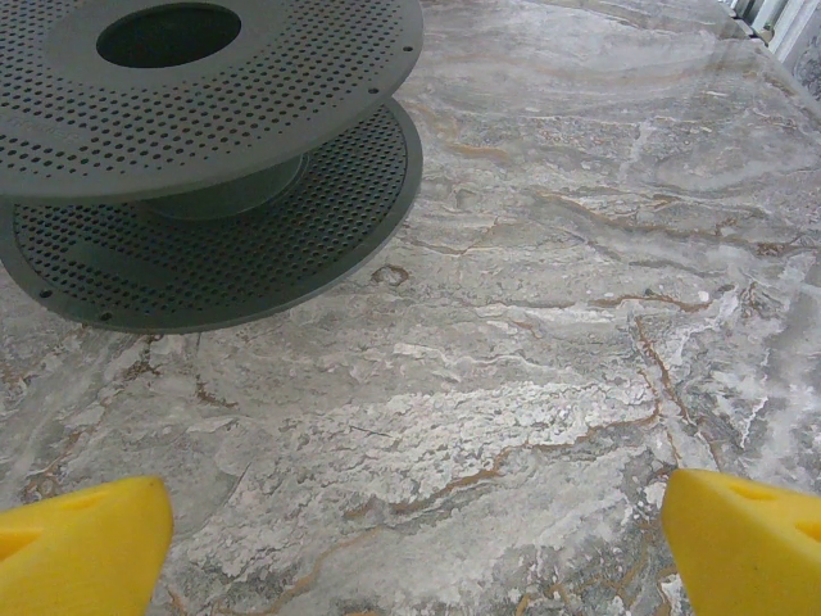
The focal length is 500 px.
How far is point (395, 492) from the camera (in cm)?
15.2
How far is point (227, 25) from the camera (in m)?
0.210
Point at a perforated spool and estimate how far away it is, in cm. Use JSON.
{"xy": [95, 131], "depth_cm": 15.2}
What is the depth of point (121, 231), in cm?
21.5
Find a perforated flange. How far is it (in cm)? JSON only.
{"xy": [126, 268], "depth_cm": 20.3}
